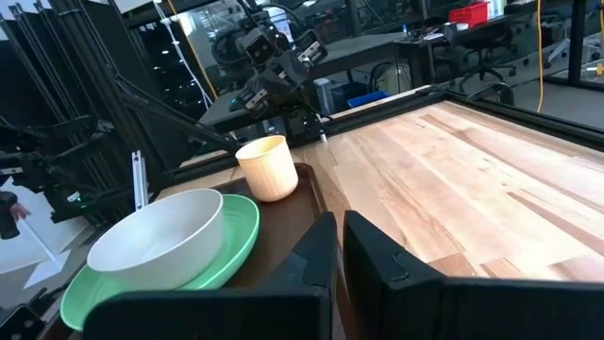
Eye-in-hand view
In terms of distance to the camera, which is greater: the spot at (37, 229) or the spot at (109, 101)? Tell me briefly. The spot at (37, 229), by depth.
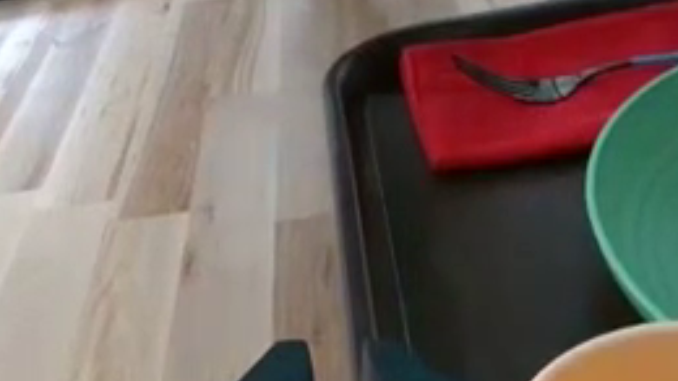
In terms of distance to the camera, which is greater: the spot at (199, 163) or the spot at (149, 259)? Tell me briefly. The spot at (199, 163), by depth.
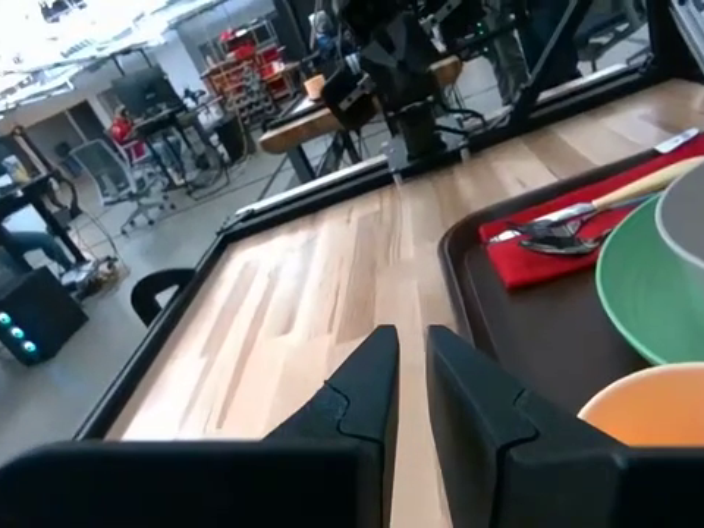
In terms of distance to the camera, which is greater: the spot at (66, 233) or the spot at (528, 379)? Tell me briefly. The spot at (66, 233), by depth.
